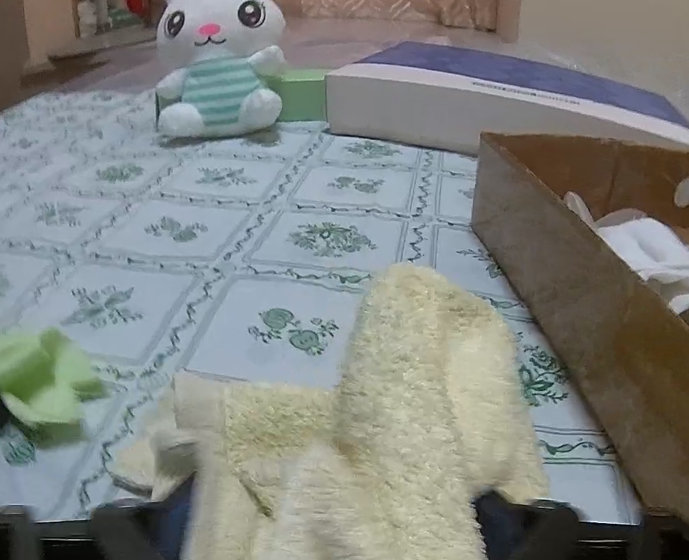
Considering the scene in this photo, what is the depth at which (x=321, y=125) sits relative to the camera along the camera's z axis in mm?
504

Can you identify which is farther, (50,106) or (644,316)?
(50,106)

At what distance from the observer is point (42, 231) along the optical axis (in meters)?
0.313

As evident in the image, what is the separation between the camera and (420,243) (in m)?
0.304

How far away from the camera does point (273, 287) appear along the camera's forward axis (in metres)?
0.261

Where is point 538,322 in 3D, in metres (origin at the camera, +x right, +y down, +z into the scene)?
(0.094, 0.019, 0.241)

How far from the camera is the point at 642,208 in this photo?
0.330 meters

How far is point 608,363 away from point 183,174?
331 millimetres

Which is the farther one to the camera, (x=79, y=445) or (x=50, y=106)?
(x=50, y=106)

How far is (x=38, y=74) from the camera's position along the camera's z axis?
1366 millimetres

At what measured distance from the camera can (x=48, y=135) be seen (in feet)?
1.672

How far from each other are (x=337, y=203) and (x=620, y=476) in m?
0.246

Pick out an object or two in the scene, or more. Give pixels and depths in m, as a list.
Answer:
- cardboard box (616, 345): 0.175 m
- bulky yellow towel (406, 395): 0.124 m

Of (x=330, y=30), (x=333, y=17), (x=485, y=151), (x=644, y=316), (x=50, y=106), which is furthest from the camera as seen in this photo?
(x=333, y=17)

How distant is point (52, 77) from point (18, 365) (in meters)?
1.588

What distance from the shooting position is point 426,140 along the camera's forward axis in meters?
0.452

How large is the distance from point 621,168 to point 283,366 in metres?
0.261

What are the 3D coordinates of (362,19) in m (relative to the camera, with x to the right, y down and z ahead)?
(0.068, -0.972, 1.767)
